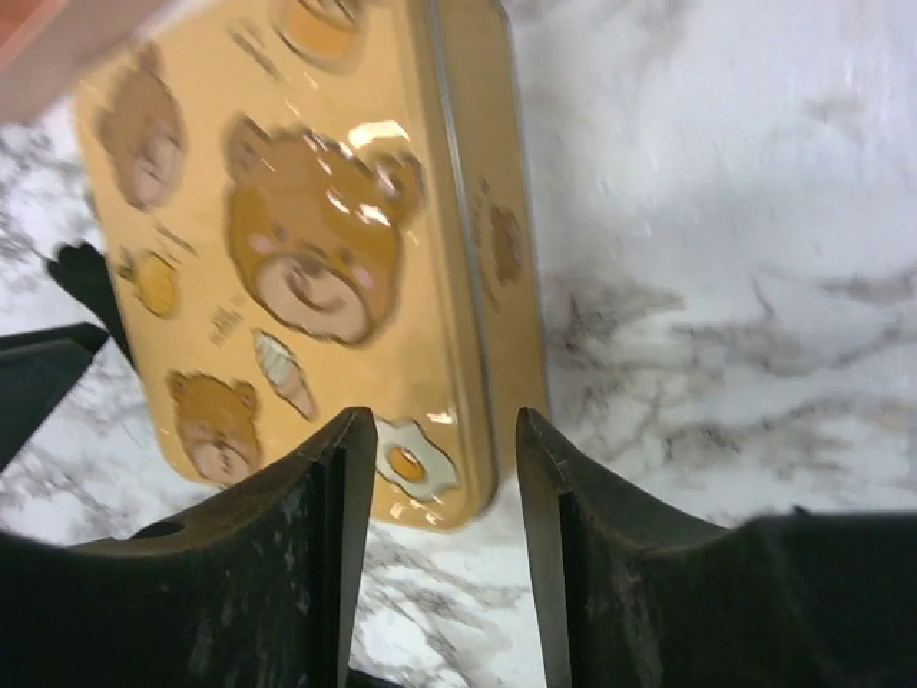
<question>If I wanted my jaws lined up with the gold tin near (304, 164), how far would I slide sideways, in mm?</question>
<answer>left 43</answer>
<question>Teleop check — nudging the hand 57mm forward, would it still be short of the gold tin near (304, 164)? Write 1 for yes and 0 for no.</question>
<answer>1</answer>
